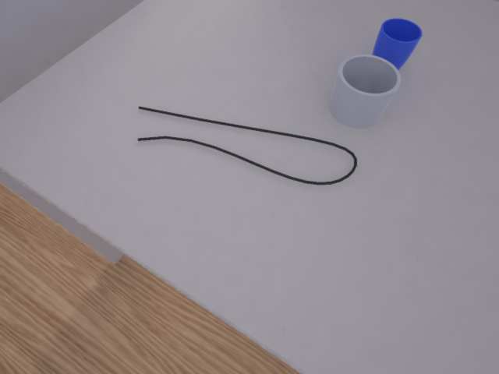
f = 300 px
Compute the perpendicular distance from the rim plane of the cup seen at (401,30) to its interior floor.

6 cm

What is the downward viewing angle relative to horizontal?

60°

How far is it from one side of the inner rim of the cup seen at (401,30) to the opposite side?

5 cm

